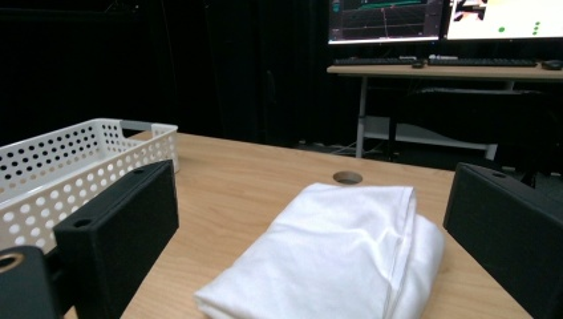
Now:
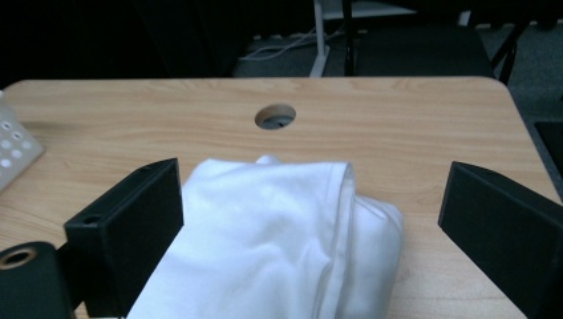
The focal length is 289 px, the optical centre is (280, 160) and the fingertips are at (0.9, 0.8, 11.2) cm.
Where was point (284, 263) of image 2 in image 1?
[369, 239]
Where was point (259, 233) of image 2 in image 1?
[353, 221]
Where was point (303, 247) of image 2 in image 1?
[382, 231]
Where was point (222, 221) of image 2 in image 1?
[329, 213]
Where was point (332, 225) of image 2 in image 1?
[403, 218]
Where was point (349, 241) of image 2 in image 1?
[413, 229]
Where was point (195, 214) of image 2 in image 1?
[310, 209]
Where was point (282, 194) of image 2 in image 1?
[370, 201]
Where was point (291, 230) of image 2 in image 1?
[374, 221]
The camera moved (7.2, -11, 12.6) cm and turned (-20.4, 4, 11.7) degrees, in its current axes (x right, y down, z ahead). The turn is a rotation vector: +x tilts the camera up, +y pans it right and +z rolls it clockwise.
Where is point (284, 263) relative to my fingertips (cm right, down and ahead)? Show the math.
Same point in image 1: (369, 239)
Lens distortion: small
With the camera's turn undone = (369, 239) rotated by (20.4, -4, -11.7) degrees = (349, 118)
Shift in y = 118 - 263 = -145 px
Pixels from centre = 118 - 160 = -42 px
Depth = (focal length × move down - pixels from centre × move ahead) / shift = (289 × (-11) - (-42) × 12.6) / (-145) = (-3179 - (-529.2)) / (-145) = -2649.8 / (-145) = 18.3 cm
Right of the camera = (x - centre x) × depth / focal length = (284 - 280) × 18.3 / 289 = 0.3 cm
Down from the camera = (y - centre y) × depth / focal length = (263 - 160) × 18.3 / 289 = 6.5 cm
Offset = (right, down, depth) - fingertips = (0.3, 6.5, 18.3) - (0.9, 0.8, 11.2) = (-0.6, 5.7, 7.1) cm
Would the fingertips close on that exact spot? no
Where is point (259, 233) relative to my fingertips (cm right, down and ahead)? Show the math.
Same point in image 1: (353, 221)
Lens distortion: small
With the camera's turn undone = (353, 221) rotated by (20.4, -4, -11.7) degrees = (332, 104)
Shift in y = 104 - 233 = -129 px
Pixels from centre = 104 - 160 = -56 px
Depth = (focal length × move down - pixels from centre × move ahead) / shift = (289 × (-11) - (-56) × 12.6) / (-129) = (-3179 - (-705.6)) / (-129) = -2473.4 / (-129) = 19.2 cm
Right of the camera = (x - centre x) × depth / focal length = (259 - 280) × 19.2 / 289 = -1.4 cm
Down from the camera = (y - centre y) × depth / focal length = (233 - 160) × 19.2 / 289 = 4.8 cm
Offset = (right, down, depth) - fingertips = (-1.4, 4.8, 19.2) - (0.9, 0.8, 11.2) = (-2.3, 4.0, 8.0) cm
Would the fingertips close on that exact spot? no
